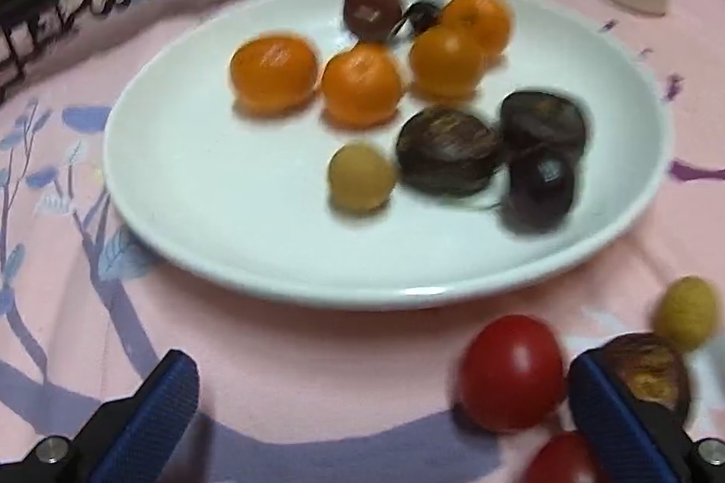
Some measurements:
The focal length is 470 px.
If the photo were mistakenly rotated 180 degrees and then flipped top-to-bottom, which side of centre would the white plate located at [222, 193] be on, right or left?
right

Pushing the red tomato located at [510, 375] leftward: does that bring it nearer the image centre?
yes

